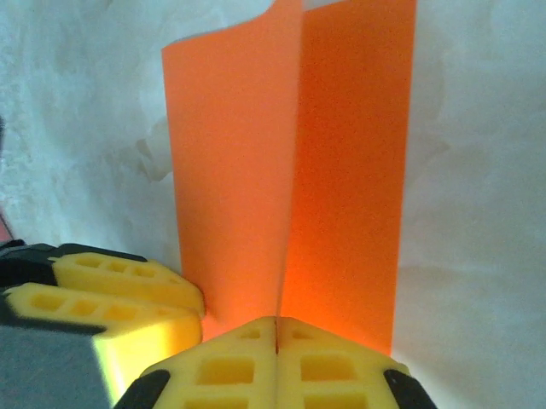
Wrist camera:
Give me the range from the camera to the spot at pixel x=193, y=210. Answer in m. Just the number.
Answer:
0.142
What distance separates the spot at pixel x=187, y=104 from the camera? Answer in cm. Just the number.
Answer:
13.2
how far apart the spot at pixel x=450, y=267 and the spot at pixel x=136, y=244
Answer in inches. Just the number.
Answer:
6.1
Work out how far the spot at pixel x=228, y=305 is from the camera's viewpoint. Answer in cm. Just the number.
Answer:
13.8
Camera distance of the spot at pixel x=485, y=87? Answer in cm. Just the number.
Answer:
6.9
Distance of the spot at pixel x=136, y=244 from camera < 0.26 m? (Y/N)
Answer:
Y
